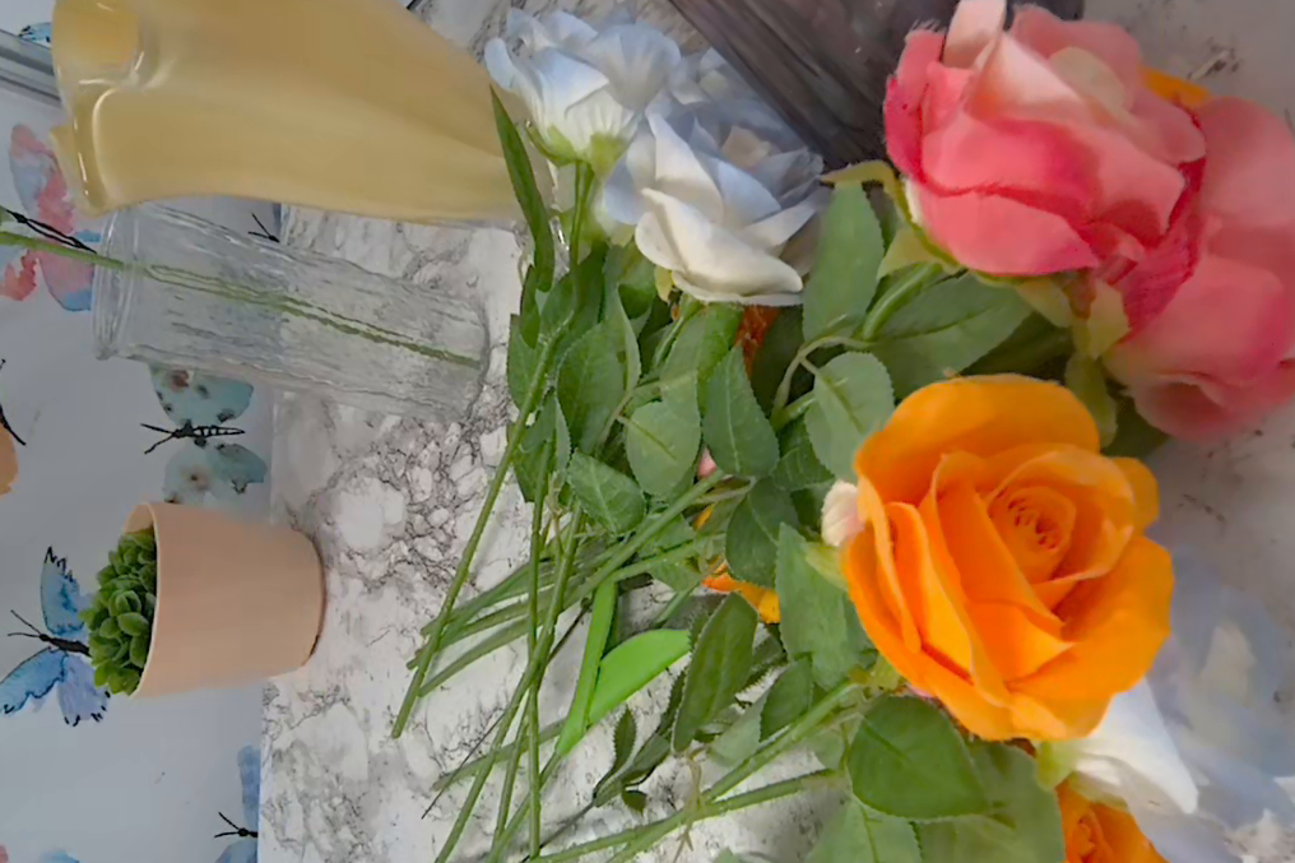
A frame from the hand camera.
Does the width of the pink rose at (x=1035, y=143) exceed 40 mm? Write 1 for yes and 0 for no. 1
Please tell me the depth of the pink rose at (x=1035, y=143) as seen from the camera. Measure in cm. 19.0 cm
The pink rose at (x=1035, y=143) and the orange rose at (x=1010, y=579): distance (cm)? 9.1 cm
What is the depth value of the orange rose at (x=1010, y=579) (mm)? 177 mm
